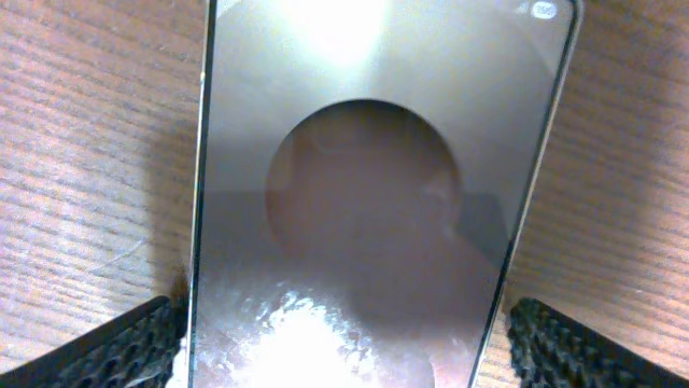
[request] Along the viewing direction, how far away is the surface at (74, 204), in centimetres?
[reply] around 8.8cm
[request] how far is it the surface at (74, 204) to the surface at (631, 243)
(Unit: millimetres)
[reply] around 149mm
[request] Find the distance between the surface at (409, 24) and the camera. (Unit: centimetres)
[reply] around 8.1cm
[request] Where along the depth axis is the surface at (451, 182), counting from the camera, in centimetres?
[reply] around 9.0cm
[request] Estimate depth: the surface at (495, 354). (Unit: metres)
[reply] around 0.103m
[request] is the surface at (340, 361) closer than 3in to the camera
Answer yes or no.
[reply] no
